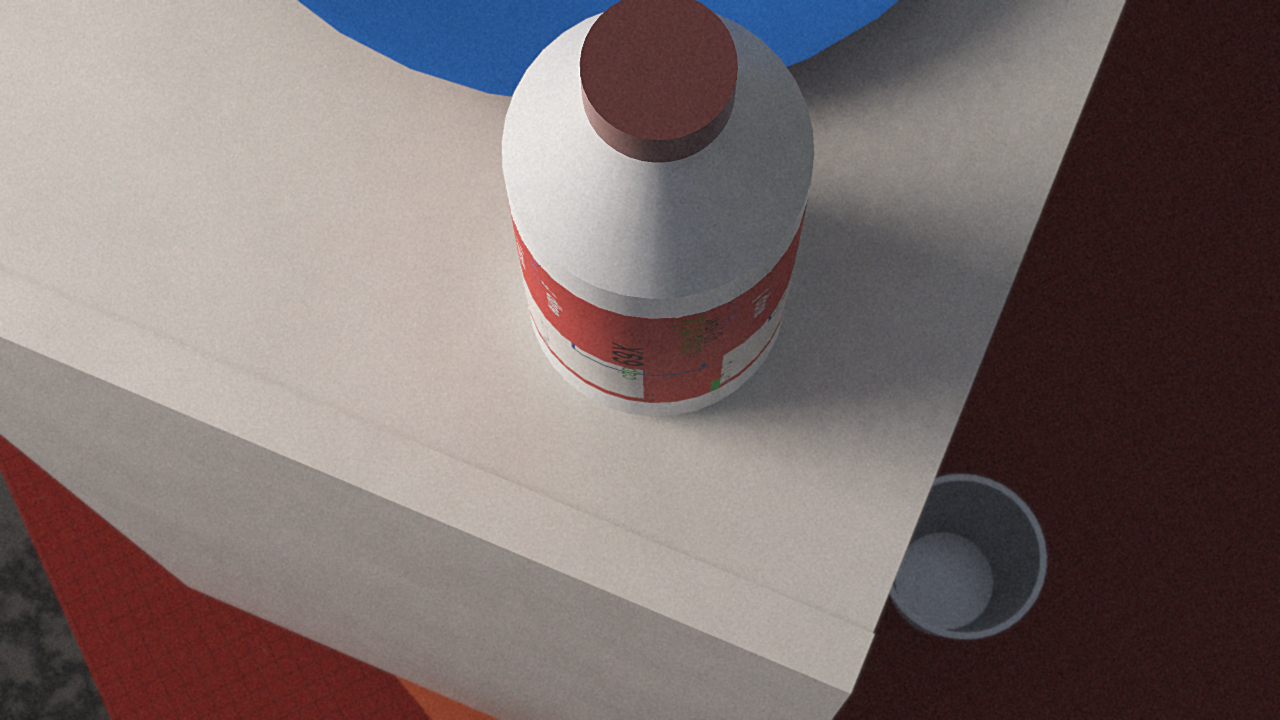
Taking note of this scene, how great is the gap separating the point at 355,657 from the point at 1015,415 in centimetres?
35.0

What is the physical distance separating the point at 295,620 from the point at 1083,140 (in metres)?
0.473

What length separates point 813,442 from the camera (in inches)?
23.23

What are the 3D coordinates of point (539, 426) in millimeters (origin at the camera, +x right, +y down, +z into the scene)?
(-25, 17, 591)

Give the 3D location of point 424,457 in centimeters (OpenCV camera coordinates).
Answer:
(-5.4, 2.4, 58.9)

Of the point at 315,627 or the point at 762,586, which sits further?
the point at 315,627

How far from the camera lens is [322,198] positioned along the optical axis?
60.6 centimetres

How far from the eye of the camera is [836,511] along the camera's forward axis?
1.921 feet

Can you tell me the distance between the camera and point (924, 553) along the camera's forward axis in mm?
1170

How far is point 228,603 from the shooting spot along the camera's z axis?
1.168 metres

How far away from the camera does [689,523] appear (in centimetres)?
58.5

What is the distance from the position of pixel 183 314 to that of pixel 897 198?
18.4cm

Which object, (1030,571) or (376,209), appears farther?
(1030,571)

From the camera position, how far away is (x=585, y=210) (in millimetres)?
476

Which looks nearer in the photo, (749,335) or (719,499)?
(749,335)

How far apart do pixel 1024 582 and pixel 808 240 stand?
545 millimetres

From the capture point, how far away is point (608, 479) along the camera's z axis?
58.8cm
